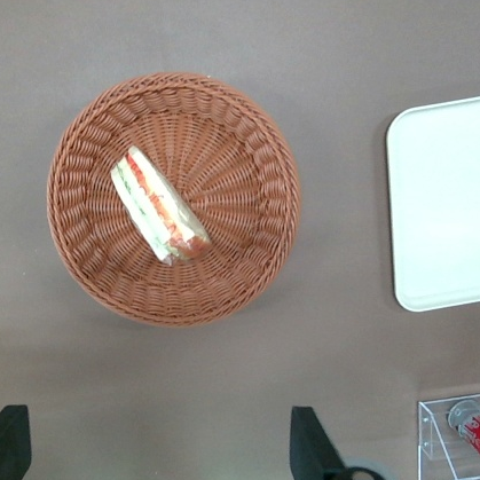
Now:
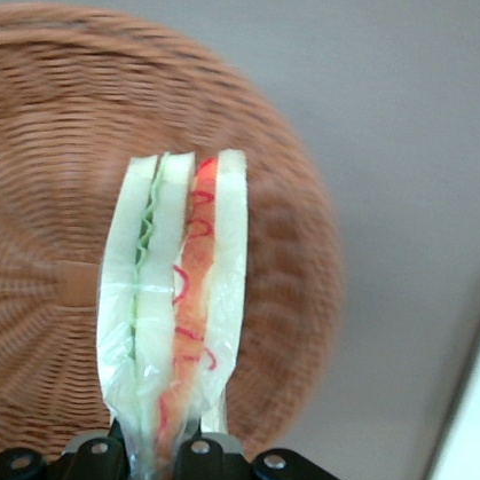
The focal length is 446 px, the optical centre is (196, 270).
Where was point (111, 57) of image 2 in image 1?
[160, 91]
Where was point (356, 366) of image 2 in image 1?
[327, 205]
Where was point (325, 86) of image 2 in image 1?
[258, 69]
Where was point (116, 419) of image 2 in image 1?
on the gripper
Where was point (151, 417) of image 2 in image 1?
moved
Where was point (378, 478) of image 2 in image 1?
[364, 268]
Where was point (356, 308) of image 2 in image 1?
[315, 174]
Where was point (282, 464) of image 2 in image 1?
on the gripper
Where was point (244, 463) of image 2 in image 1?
on the gripper
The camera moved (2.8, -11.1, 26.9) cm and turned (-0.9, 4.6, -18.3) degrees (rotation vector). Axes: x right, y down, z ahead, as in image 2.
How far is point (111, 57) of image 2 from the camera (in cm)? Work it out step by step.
Same point in image 1: (160, 91)
Lens distortion: small
With the camera's turn undone = (160, 91) rotated by (0.9, -4.6, 18.3) degrees = (184, 74)
Disparity in x = 184 - 111 = 73 px
Pixels from centre = 184 - 196 = -12 px
Depth = (focal length * move right - pixels from centre * move ahead) / disparity = (446 * 2.8 - (-12) * 26.9) / 73 = (1248.8 - (-322.8)) / 73 = 1571.6 / 73 = 21.5 cm
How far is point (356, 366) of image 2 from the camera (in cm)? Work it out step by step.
Same point in image 1: (327, 205)
Lens distortion: small
With the camera's turn undone = (327, 205) rotated by (0.9, -4.6, 18.3) degrees = (304, 237)
Disparity in y = 237 - 366 = -129 px
Pixels from centre = 237 - 270 = -33 px
Depth = (focal length * move down - pixels from centre * move ahead) / disparity = (446 * (-11.1) - (-33) * 26.9) / (-129) = (-4950.6 - (-887.7)) / (-129) = -4062.9 / (-129) = 31.5 cm
